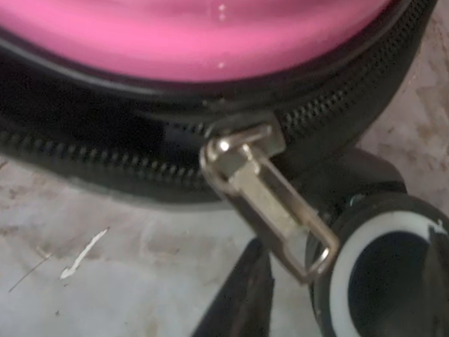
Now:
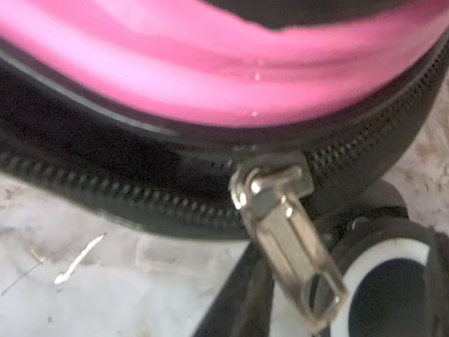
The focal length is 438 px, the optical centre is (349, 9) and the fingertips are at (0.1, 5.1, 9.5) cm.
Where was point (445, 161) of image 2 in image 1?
[448, 140]
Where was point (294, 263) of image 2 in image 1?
[270, 216]
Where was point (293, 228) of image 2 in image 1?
[266, 186]
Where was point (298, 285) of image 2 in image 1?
[280, 239]
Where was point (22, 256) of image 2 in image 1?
[28, 253]
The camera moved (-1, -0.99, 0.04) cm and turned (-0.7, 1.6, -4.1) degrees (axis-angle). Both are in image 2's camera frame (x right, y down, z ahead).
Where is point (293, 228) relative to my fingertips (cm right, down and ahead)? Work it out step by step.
Match in image 1: (266, 186)
Lens distortion: small
Corrected for the turn = (266, 186) rotated by (0.7, -1.6, 4.1) degrees = (241, 174)
Disparity in y = 174 - 228 = -54 px
Pixels from centre = 174 - 9 = 165 px
Depth = (focal length * move down - pixels from centre * move ahead) / disparity = (438 * (-0.99) - 165 * 0.04) / (-54) = (-433.62 - 6.6) / (-54) = -440.22 / (-54) = 8.2 cm
Right of the camera ≈ -1.0 cm
Down from the camera ≈ 3.8 cm
From the fingertips = (right, down, depth) - fingertips = (-1.0, 3.8, 8.2) - (0.1, 5.1, 9.5) = (-1.1, -1.3, -1.3) cm
Between the fingers? maybe
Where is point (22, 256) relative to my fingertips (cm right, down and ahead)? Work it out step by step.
Match in image 1: (28, 253)
Lens distortion: small
Corrected for the turn = (28, 253) rotated by (0.7, -1.6, 4.1) degrees = (-6, 227)
Disparity in y = 227 - 256 = -29 px
Pixels from centre = 227 - 9 = 218 px
Depth = (focal length * move down - pixels from centre * move ahead) / disparity = (438 * (-0.99) - 218 * 0.04) / (-29) = (-433.62 - 8.72) / (-29) = -442.34 / (-29) = 15.3 cm
Right of the camera ≈ -11.5 cm
Down from the camera ≈ 8.1 cm
From the fingertips = (right, down, depth) - fingertips = (-11.5, 8.1, 15.3) - (0.1, 5.1, 9.5) = (-11.6, 3.0, 5.8) cm
Between the fingers? no
